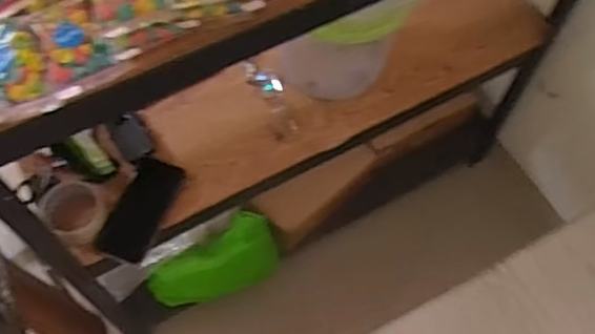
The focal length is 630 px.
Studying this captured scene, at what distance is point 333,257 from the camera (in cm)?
143.4

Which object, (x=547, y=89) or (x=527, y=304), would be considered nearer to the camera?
(x=527, y=304)

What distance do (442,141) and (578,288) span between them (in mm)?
787

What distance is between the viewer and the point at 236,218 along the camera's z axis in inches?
46.75

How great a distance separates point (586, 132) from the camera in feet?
3.798

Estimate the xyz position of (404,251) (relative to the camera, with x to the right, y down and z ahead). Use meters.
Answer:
(0.243, 0.192, 1.443)

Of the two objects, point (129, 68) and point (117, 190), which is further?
point (117, 190)

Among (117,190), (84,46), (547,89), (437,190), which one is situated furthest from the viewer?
(437,190)

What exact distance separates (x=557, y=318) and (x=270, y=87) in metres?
0.567

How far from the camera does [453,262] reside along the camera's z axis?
1.428 m

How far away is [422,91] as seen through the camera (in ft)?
3.427

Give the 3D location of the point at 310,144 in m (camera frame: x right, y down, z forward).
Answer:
(0.020, -0.035, 0.972)

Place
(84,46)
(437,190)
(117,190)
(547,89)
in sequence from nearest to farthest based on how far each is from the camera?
(84,46) → (117,190) → (547,89) → (437,190)

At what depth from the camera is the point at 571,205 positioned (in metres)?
1.255

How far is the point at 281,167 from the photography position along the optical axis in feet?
3.114

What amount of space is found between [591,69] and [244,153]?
62.4cm

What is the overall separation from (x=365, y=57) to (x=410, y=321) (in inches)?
19.89

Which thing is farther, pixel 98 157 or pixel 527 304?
pixel 98 157

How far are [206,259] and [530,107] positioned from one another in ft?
2.259

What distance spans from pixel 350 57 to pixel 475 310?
1.631ft

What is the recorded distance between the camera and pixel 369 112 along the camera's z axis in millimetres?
1017

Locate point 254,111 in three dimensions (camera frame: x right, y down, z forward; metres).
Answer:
(-0.067, -0.086, 0.992)

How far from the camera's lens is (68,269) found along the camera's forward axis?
2.829 ft
